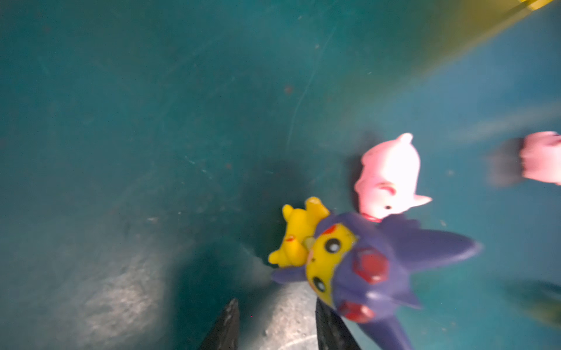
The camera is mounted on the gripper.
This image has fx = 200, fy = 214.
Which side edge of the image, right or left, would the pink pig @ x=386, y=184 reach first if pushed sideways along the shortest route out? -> right
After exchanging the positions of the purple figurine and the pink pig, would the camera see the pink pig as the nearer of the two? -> yes
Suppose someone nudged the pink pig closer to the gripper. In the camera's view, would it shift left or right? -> left
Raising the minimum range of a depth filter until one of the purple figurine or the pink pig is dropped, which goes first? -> the purple figurine
